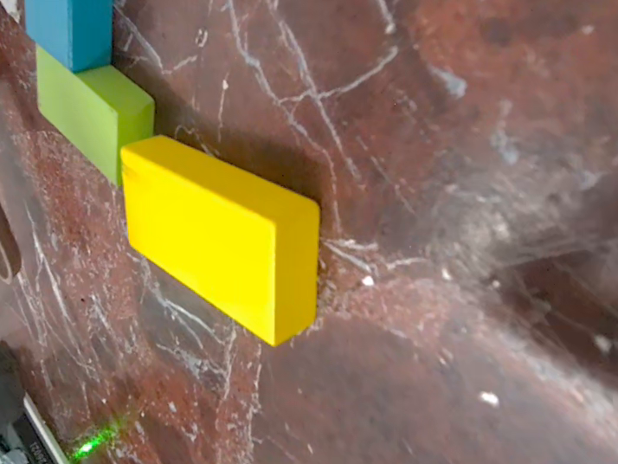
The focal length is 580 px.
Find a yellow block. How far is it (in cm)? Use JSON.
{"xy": [217, 226], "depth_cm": 13.6}
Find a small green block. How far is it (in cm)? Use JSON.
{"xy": [96, 106], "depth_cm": 16.9}
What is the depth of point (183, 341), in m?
0.194
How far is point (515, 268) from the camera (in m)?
0.100
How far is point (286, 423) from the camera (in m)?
0.162
